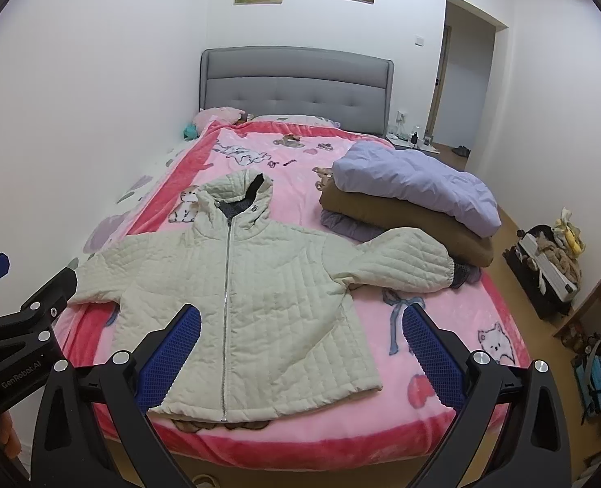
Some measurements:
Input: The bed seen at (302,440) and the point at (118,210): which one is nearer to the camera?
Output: the bed seen at (302,440)
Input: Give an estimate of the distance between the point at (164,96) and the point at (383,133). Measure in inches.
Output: 67 inches
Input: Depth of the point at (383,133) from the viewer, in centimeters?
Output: 188 centimeters
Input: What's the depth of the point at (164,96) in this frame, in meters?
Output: 1.16 meters
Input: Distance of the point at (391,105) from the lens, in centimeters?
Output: 192 centimeters
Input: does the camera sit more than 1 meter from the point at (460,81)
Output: yep
